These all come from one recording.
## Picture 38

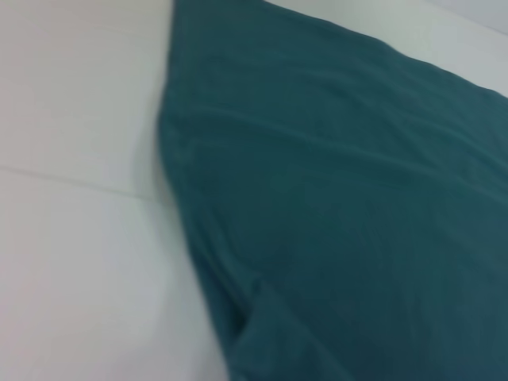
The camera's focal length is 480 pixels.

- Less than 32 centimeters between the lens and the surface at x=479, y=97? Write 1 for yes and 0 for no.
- 0
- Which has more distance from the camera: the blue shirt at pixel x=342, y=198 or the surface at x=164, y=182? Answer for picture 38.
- The blue shirt at pixel x=342, y=198.
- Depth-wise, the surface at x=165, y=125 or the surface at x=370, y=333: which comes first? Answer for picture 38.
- The surface at x=370, y=333.
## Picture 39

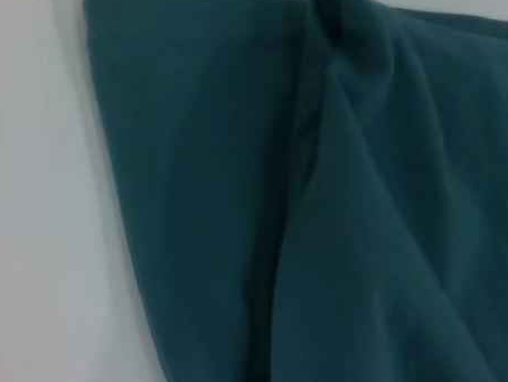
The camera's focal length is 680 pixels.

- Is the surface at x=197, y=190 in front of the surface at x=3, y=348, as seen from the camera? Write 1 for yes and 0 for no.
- 0
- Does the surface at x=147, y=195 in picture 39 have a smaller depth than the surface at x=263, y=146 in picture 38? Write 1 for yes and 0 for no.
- 1
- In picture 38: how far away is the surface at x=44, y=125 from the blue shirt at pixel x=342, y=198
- 20.9 centimeters.
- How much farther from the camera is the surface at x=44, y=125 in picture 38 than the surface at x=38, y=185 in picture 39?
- 9.4 centimeters.
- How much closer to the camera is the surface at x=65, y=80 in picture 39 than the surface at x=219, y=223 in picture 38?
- 7.0 centimeters.
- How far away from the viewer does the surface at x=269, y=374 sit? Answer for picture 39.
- 21.3 centimeters.
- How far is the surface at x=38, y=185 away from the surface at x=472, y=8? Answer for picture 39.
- 23.1 centimeters.
